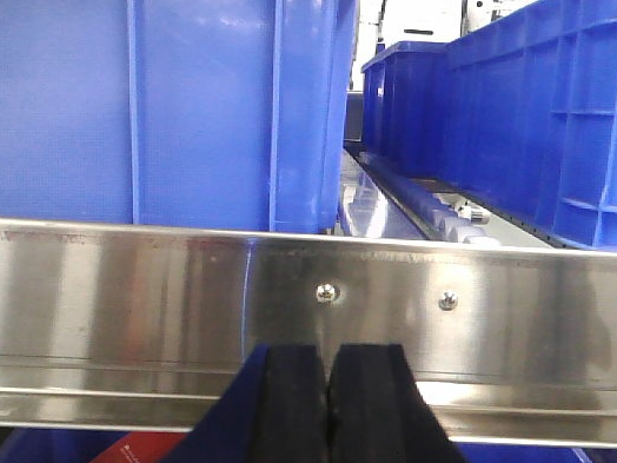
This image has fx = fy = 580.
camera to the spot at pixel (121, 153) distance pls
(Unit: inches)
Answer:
11 inches
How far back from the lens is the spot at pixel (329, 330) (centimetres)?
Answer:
27 centimetres
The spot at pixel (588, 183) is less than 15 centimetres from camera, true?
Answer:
no
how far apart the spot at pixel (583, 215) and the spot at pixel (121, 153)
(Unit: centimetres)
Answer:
24 centimetres
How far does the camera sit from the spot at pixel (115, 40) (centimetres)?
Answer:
27 centimetres
